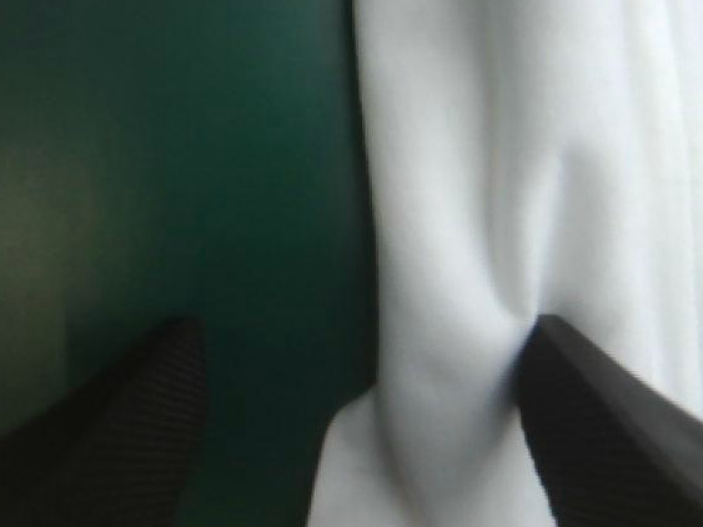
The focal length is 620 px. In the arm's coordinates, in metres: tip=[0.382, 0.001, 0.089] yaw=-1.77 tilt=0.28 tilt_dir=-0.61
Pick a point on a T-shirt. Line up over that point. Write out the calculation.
T-shirt: pixel (528, 152)
Spot straight below the gripper: (365, 346)
Gap right in the image ≈ 0.032 m
Gap up in the image ≈ 0.039 m
Image right, in the arm's axes = (cos(yaw), sin(yaw)) = (cos(-1.77), sin(-1.77)) = (-0.198, -0.980)
Image up, in the arm's axes = (-sin(yaw), cos(yaw)) = (0.980, -0.198)
Move = gap right × image right + gap up × image up = 0.032 × (-0.198, -0.980) + 0.039 × (0.980, -0.198) = (0.032, -0.039) m
Target = tip + move = (0.382, 0.001) + (0.032, -0.039) = (0.414, -0.038) m
Length of the move = √(0.032² + (-0.039)²) = 0.050 m
Already lined up (within 0.02 m)? 0.050 ≥ 0.02, so no
